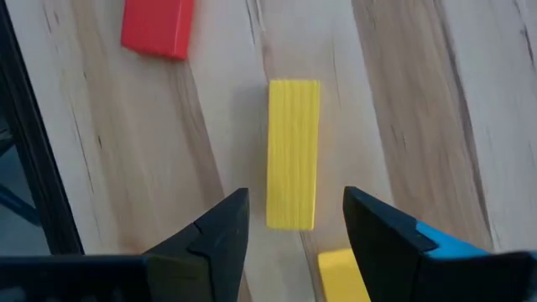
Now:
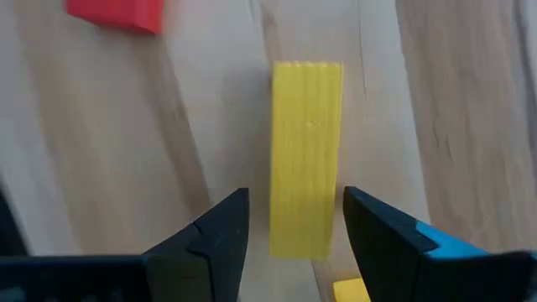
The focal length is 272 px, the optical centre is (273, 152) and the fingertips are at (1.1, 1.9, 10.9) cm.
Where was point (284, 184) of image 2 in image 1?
[277, 176]
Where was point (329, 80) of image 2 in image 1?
[309, 94]
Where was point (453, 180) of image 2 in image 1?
[410, 169]
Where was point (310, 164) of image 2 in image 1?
[296, 158]
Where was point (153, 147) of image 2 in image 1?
[177, 146]
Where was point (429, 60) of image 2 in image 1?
[386, 76]
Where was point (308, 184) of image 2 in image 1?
[296, 173]
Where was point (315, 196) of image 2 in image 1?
[302, 182]
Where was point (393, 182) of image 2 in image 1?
[363, 171]
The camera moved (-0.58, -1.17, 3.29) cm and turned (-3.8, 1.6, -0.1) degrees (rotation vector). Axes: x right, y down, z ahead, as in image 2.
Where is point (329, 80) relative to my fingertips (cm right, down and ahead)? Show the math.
Match in image 1: (309, 94)
Lens distortion: small
Corrected for the turn = (309, 94) rotated by (3.8, -1.6, 0.1) degrees = (302, 75)
Disparity in x = 302 - 329 = -27 px
Pixels from centre = 302 - 273 = 29 px
Depth = (focal length × move right - pixels from centre × move ahead) / disparity = (272 × (-0.58) - 29 × 3.29) / (-27) = (-157.76 - 95.41) / (-27) = -253.17 / (-27) = 9.4 cm
Right of the camera = (x - centre x) × depth / focal length = (329 - 273) × 9.4 / 272 = 1.9 cm
Down from the camera = (y - centre y) × depth / focal length = (80 - 152) × 9.4 / 272 = -2.5 cm
From the fingertips = (right, down, depth) - fingertips = (1.9, -2.5, 9.4) - (1.1, 1.9, 10.9) = (0.8, -4.4, -1.5) cm
Between the fingers? no
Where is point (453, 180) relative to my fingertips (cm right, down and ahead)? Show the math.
Match in image 1: (410, 169)
Lens distortion: small
Corrected for the turn = (410, 169) rotated by (3.8, -1.6, 0.1) degrees = (400, 151)
Disparity in x = 400 - 453 = -53 px
Pixels from centre = 400 - 273 = 127 px
Depth = (focal length × move right - pixels from centre × move ahead) / disparity = (272 × (-0.58) - 127 × 3.29) / (-53) = (-157.76 - 417.83) / (-53) = -575.59 / (-53) = 10.9 cm
Right of the camera = (x - centre x) × depth / focal length = (453 - 273) × 10.9 / 272 = 7.2 cm
Down from the camera = (y - centre y) × depth / focal length = (180 - 152) × 10.9 / 272 = 1.1 cm
From the fingertips = (right, down, depth) - fingertips = (7.2, 1.1, 10.9) - (1.1, 1.9, 10.9) = (6.1, -0.8, 0.0) cm
Between the fingers? no
